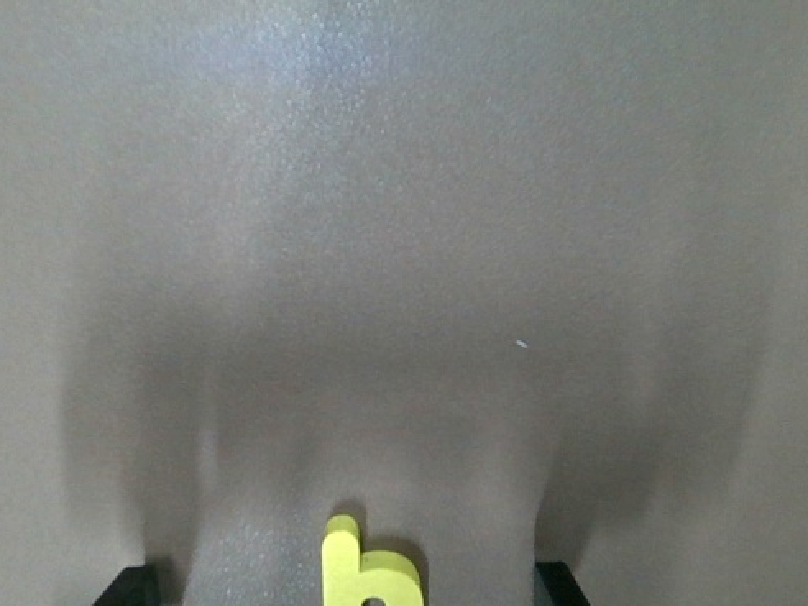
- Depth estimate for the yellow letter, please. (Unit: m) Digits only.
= 0.143
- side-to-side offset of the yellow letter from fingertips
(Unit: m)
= 0.004 right
